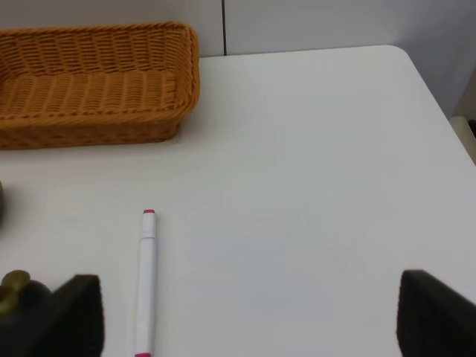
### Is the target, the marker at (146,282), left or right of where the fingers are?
left

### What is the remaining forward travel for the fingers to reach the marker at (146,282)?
24.2 cm

